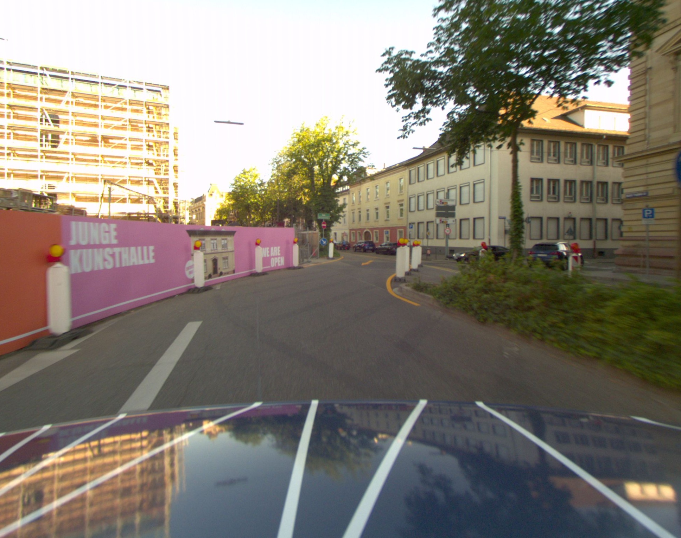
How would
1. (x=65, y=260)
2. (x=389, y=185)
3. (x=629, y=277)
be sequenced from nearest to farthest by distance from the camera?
(x=65, y=260) < (x=629, y=277) < (x=389, y=185)

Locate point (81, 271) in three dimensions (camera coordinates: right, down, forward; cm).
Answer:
(-467, 6, 541)

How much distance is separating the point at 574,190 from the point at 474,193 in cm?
879

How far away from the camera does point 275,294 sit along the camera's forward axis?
9263mm

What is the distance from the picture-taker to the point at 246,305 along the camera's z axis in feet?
26.1

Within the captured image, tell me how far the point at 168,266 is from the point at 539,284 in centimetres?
828

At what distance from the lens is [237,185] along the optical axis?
141 feet

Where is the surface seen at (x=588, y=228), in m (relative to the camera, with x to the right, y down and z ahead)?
(22.82, -3.89, 31.52)

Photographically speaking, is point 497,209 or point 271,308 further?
point 497,209

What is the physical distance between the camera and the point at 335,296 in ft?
29.5

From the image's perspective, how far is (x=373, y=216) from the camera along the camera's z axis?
49.9 metres

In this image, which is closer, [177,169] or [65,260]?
[65,260]

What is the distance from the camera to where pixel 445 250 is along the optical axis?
35222 mm

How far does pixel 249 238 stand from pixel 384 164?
48.5 meters

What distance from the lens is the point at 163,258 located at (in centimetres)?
792

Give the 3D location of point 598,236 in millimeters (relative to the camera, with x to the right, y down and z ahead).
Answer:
(23975, -3206, 31908)

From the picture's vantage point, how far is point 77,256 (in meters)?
5.30

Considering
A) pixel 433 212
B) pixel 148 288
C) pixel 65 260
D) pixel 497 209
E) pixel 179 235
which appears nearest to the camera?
pixel 65 260

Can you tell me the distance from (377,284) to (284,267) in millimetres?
5703

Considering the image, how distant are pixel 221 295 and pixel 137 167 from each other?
105 feet

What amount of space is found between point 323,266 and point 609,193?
99.5 feet

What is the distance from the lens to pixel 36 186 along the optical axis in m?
29.2
